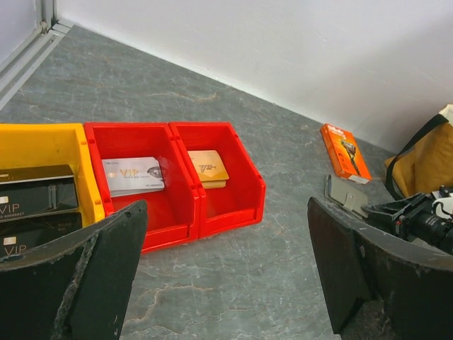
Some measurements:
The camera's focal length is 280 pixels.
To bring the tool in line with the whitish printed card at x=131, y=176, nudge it left.
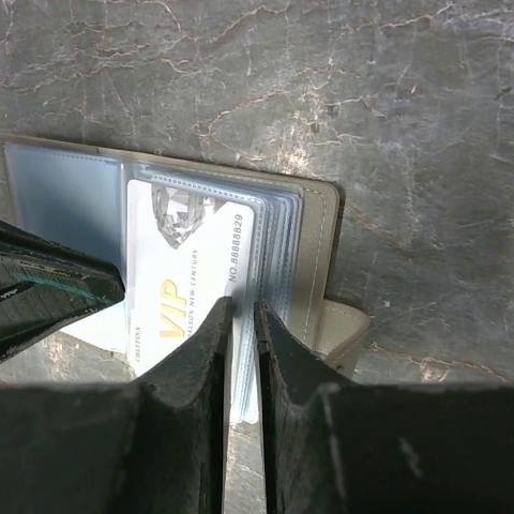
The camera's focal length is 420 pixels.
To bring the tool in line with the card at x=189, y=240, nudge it left.
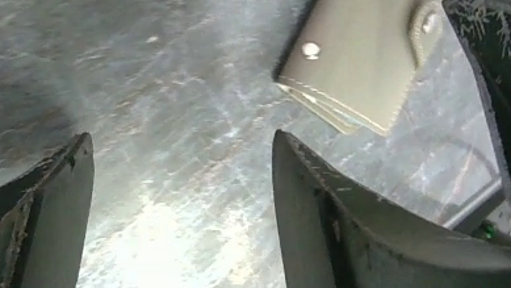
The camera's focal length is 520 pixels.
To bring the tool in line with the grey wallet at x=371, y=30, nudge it right.
